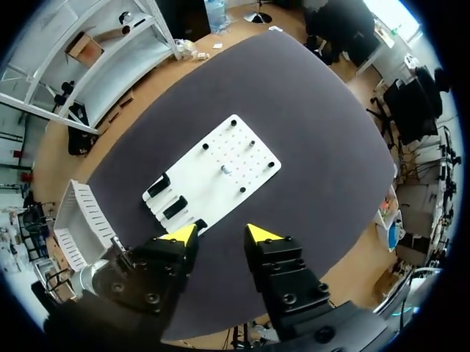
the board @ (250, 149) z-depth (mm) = 330
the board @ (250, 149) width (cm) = 16
